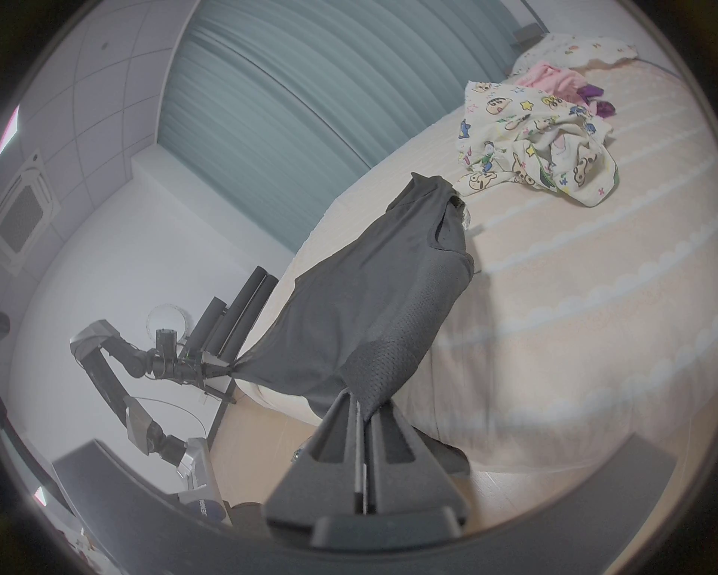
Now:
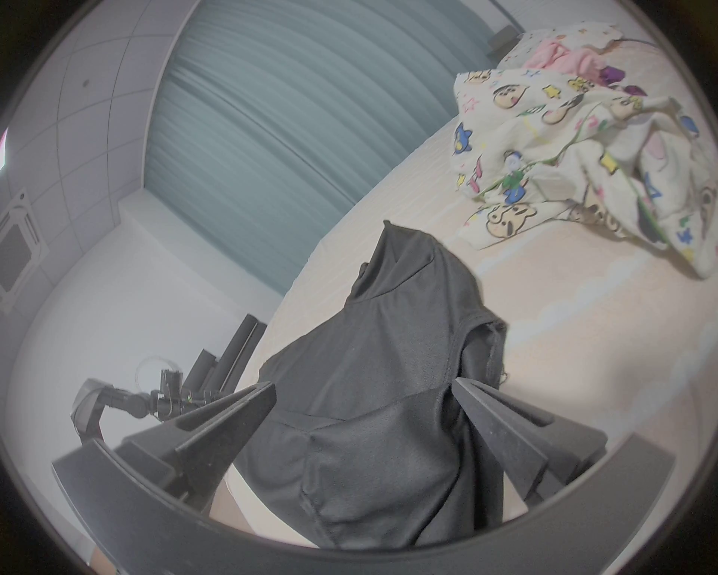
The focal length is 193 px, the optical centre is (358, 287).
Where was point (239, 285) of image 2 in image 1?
[250, 239]
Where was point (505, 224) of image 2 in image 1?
[479, 182]
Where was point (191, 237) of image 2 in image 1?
[204, 192]
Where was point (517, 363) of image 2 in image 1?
[474, 240]
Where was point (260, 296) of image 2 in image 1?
[270, 250]
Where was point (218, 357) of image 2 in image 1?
[228, 305]
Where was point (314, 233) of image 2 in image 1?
[327, 192]
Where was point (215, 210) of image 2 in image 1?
[230, 165]
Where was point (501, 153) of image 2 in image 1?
[483, 142]
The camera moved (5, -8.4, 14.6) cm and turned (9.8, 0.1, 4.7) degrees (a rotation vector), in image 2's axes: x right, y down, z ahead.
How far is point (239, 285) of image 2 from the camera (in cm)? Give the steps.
Same point in image 1: (250, 239)
Lens distortion: too large to triangulate
Depth by eye ≈ 223.7 cm
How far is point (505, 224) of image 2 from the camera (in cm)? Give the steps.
Same point in image 1: (479, 182)
Lens distortion: too large to triangulate
Depth by eye ≈ 15.0 cm
